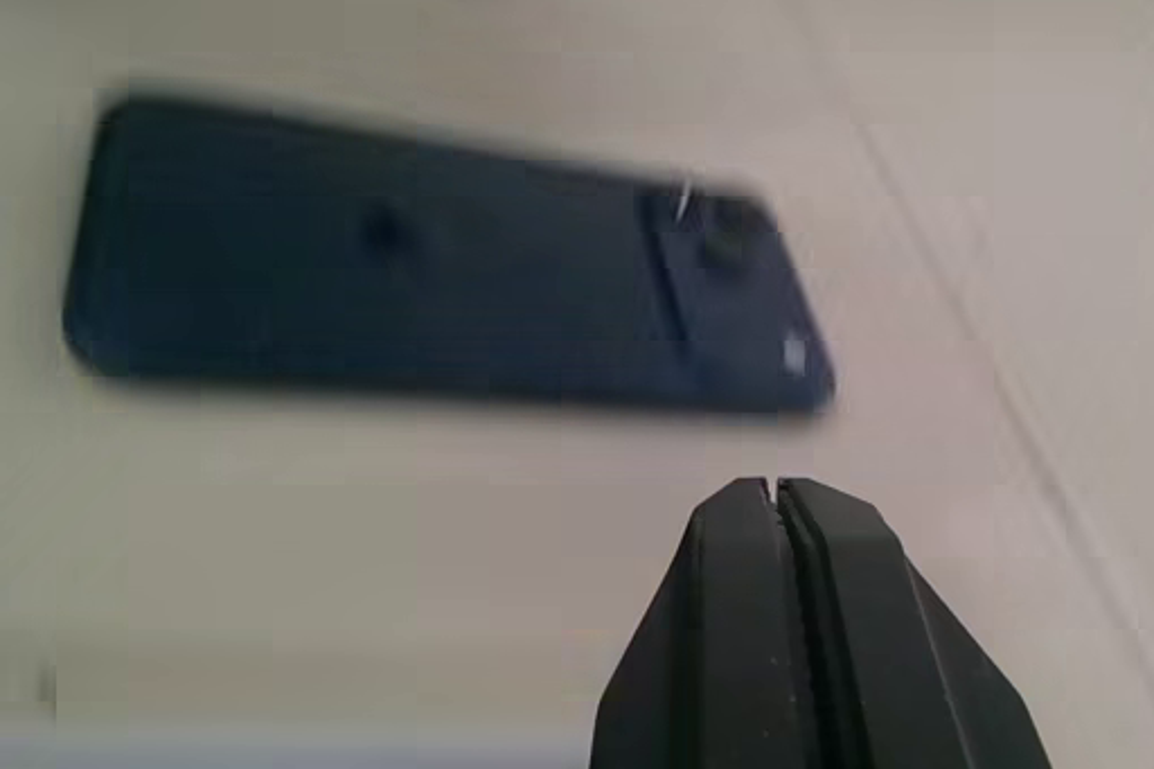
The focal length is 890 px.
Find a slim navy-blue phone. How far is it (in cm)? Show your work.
Location: (341, 222)
Edges: (79, 226), (820, 343)
Size in pixels = √((820 - 79)² + (343 - 226)²) = 750 px
Real size ≈ 17.2 cm
Depth = focal length · real size / size in pixels = 890 · 17.2 / 750 = 20.4 cm
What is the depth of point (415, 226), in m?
0.210
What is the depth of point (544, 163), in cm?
24.2
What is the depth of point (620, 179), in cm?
25.0
